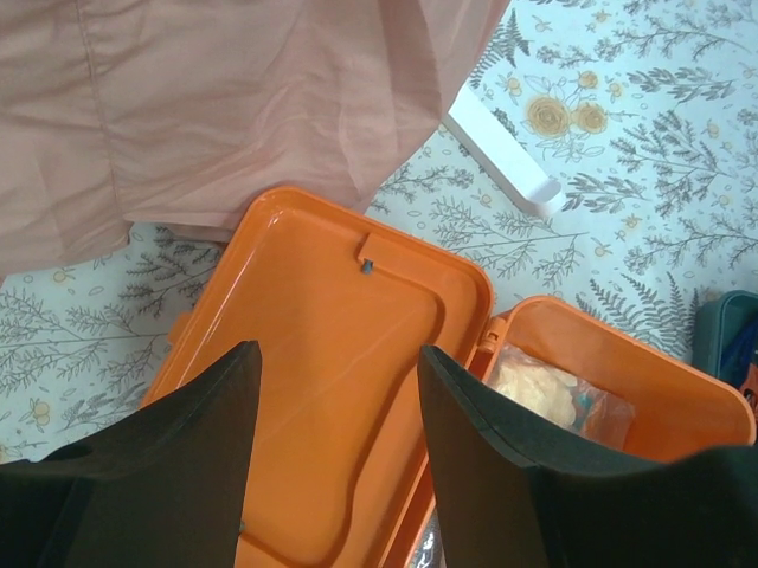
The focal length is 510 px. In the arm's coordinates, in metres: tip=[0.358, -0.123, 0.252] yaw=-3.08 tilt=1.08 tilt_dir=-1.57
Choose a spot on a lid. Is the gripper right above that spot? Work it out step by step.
Lid: at (329, 286)
Where the gripper would land: (312, 374)
Offset right in the picture ~ 0.010 m
Offset up in the picture ~ 0.054 m
Picture right, in the arm's axes = (cos(yaw), sin(yaw)) = (cos(-3.08), sin(-3.08)) = (-0.998, -0.062)
Picture up, in the arm's axes = (-sin(yaw), cos(yaw)) = (0.062, -0.998)
Move = offset right * picture right + offset up * picture up = 0.010 * (-0.998, -0.062) + 0.054 * (0.062, -0.998) = (-0.007, -0.055) m
Target = tip + move = (0.358, -0.123) + (-0.007, -0.055) = (0.351, -0.178) m
Length of the move = sqrt((-0.007)**2 + (-0.055)**2) = 0.055 m
Lined up (within 0.02 m)? 0.055 >= 0.02, so no
